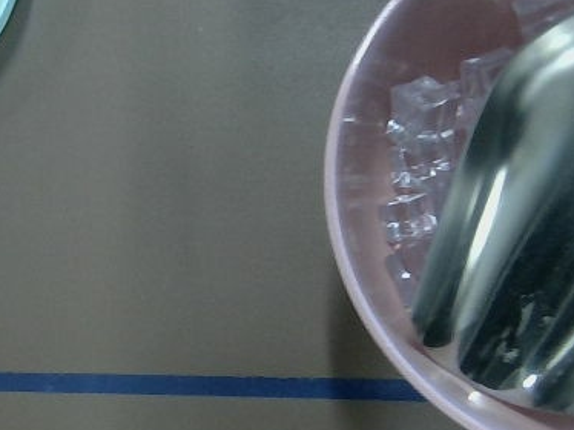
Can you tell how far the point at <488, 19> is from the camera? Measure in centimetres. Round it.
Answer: The photo places the point at <488, 19> at a depth of 30 centimeters.
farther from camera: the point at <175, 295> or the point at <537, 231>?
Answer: Between the point at <175, 295> and the point at <537, 231>, the one lying at greater depth is the point at <175, 295>.
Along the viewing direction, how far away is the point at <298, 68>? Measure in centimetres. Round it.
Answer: Looking through the camera, the point at <298, 68> is about 36 centimeters away.
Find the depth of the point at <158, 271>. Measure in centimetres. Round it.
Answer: The point at <158, 271> has a depth from the camera of 35 centimeters.
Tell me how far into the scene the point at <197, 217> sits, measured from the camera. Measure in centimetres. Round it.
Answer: The point at <197, 217> is at a depth of 36 centimeters.
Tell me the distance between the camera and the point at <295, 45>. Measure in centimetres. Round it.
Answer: The point at <295, 45> appears at a camera distance of 36 centimeters.
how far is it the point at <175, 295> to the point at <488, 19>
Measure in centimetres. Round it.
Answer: The vector from the point at <175, 295> to the point at <488, 19> has a length of 19 centimeters.
